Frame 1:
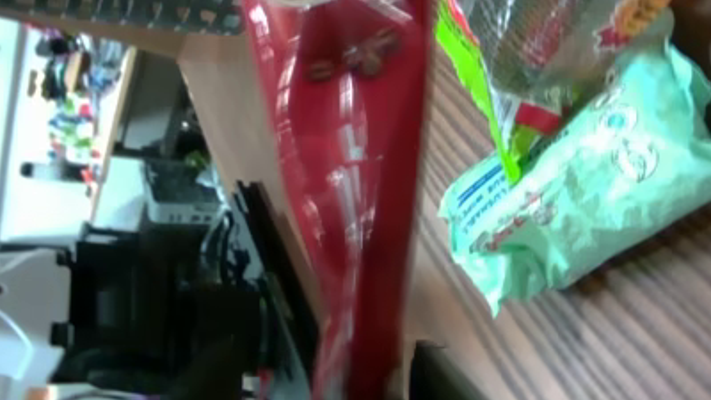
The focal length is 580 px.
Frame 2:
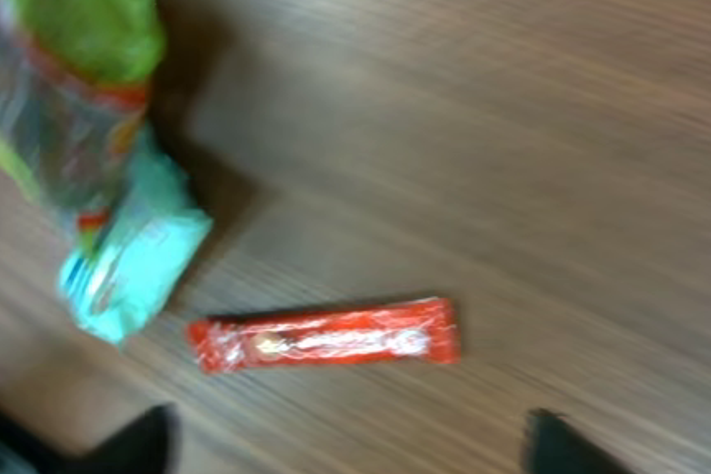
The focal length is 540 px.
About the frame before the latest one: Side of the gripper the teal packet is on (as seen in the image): right
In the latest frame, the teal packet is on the left.
